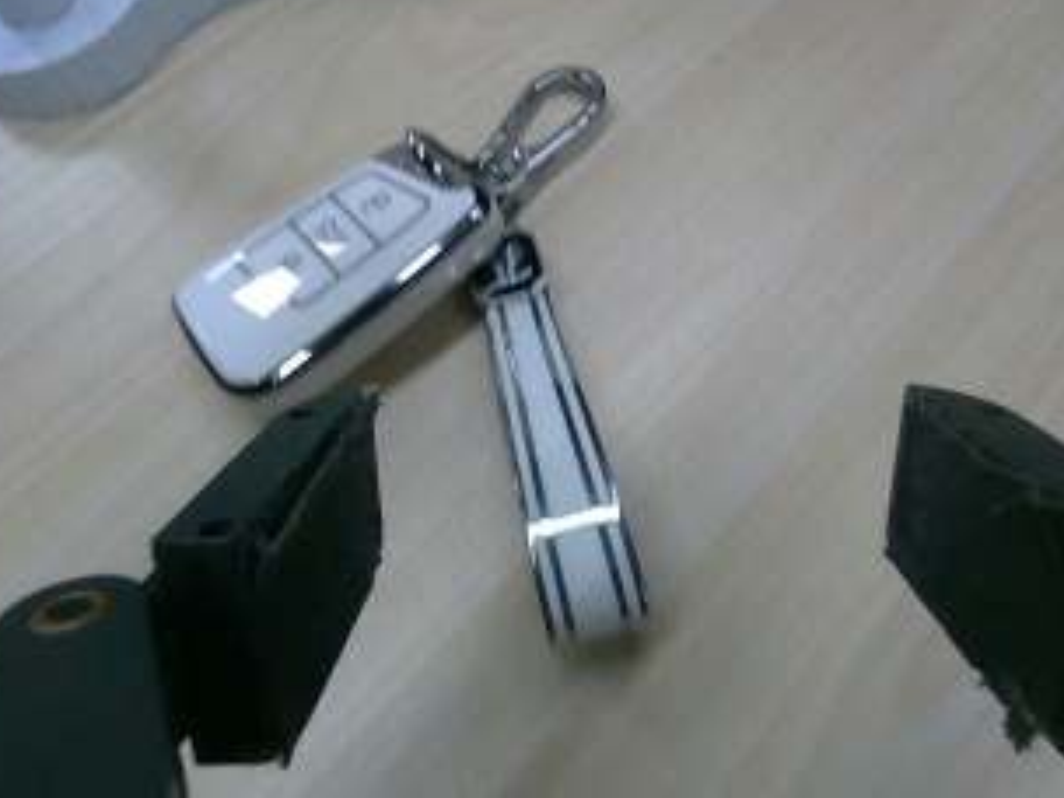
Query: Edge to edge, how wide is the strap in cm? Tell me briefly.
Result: Roughly 1.5 cm.
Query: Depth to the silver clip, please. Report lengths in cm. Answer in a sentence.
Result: The camera is 19.6 cm from the silver clip.
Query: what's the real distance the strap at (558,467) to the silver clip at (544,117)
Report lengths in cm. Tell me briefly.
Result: Straight line: 10.3 cm.
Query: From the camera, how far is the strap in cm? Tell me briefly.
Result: Roughly 13.6 cm from the viewpoint.
